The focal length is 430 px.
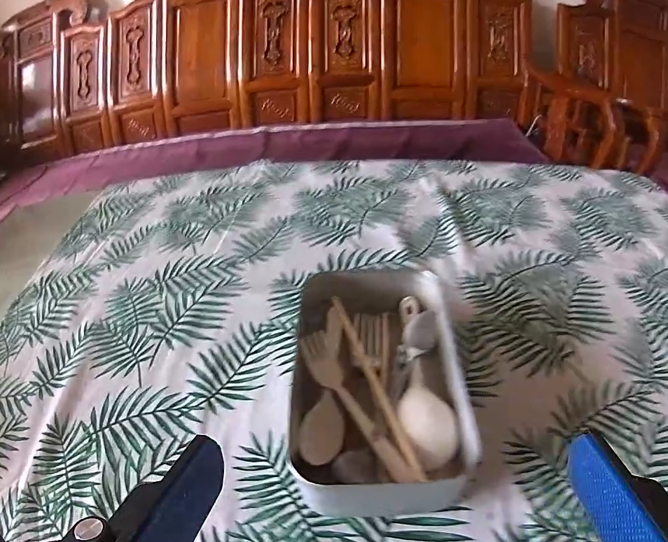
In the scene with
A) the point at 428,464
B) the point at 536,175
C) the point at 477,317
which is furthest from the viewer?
the point at 536,175

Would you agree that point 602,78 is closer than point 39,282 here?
No

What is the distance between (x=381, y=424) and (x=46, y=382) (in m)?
0.352

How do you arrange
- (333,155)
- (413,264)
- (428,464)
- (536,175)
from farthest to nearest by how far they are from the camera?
(333,155) → (536,175) → (413,264) → (428,464)

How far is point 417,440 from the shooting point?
0.929 ft

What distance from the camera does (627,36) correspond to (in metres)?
1.094

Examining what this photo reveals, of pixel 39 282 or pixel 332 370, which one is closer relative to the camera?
pixel 332 370

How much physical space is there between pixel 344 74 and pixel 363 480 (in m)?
1.236

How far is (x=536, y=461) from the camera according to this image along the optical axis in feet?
0.914

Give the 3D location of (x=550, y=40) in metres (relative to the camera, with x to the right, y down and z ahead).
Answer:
(0.692, -0.812, 1.183)

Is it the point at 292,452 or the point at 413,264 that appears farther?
the point at 413,264

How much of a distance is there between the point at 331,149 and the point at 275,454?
90.7cm

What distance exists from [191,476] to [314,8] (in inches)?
54.42

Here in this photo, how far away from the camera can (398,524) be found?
253 mm

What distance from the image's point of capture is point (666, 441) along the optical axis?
26.9 cm

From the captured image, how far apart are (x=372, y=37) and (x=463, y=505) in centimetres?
129.7

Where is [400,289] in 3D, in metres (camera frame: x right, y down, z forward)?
(0.063, 0.017, 0.404)

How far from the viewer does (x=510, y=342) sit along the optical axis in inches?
15.07

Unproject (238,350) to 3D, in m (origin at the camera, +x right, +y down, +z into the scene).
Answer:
(-0.092, 0.074, 0.398)

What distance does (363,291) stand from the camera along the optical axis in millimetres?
405

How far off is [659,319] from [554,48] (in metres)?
1.208

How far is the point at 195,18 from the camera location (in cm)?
118.5

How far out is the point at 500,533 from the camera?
0.779 ft
